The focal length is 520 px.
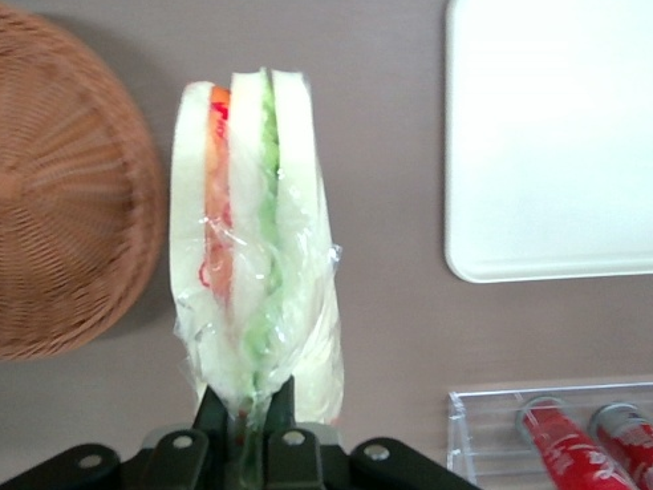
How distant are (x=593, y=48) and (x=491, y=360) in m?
0.300

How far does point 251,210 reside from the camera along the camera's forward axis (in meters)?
0.169

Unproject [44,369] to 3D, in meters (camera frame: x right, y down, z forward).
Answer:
(-0.282, 0.124, 0.510)

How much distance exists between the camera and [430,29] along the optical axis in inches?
16.77

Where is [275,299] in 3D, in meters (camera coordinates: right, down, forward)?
(-0.016, 0.017, 0.163)

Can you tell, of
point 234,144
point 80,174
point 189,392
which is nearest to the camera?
point 234,144

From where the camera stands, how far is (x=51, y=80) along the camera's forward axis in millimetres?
416

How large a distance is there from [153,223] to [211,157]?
255 millimetres

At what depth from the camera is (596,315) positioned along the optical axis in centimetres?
50.4

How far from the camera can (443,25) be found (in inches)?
16.74

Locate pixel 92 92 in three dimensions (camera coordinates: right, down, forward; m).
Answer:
(-0.175, -0.114, 0.376)

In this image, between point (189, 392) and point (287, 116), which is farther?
point (189, 392)

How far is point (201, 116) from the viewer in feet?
0.603

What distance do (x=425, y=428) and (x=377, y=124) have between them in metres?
0.313

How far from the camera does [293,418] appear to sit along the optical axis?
132 millimetres

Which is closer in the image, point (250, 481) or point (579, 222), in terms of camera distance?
point (250, 481)

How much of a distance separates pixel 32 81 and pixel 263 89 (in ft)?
1.059

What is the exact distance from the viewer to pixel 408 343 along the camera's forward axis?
1.672ft

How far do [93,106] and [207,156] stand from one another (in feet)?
0.989

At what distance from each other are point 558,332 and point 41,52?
1.707 ft

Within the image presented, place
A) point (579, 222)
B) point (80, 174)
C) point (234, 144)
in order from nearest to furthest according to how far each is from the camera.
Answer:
point (234, 144)
point (80, 174)
point (579, 222)

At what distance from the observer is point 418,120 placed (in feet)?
1.468
